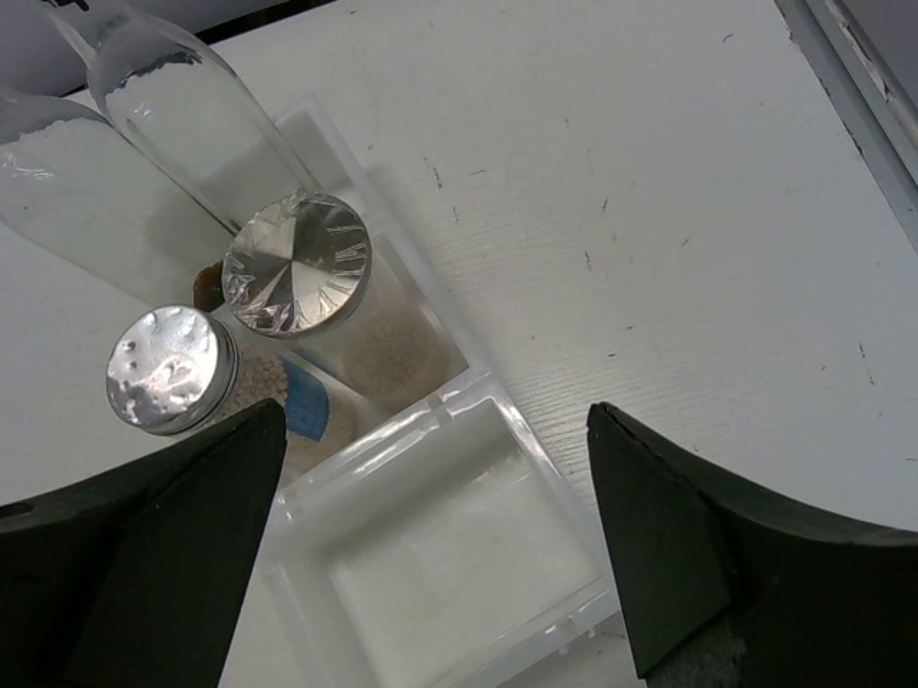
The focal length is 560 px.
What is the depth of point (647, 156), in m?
0.40
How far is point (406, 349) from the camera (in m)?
0.32
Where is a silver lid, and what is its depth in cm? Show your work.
Location: (297, 261)
Edge pixels: (225, 298), (367, 234)
Span in pixels = √((367 − 225)² + (298 − 234)²) = 156 px
Physical span ≈ 6.9 cm
Depth = focal length × physical span ÷ span in pixels = 560 × 6.9 ÷ 156 = 24.8 cm
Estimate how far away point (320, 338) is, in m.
0.24
